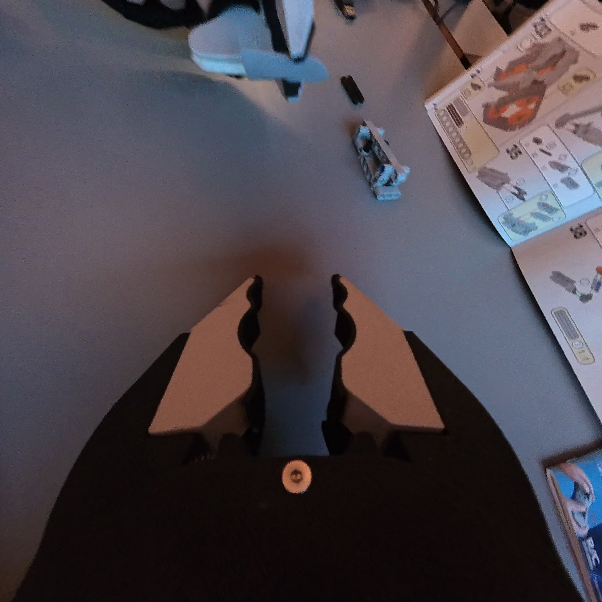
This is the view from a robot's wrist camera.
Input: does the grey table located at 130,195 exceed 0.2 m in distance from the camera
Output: no
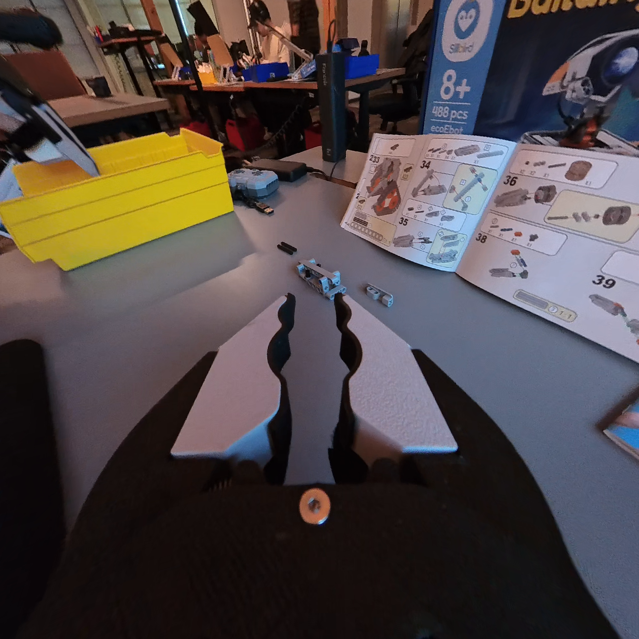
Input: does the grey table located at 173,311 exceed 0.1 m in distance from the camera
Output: yes
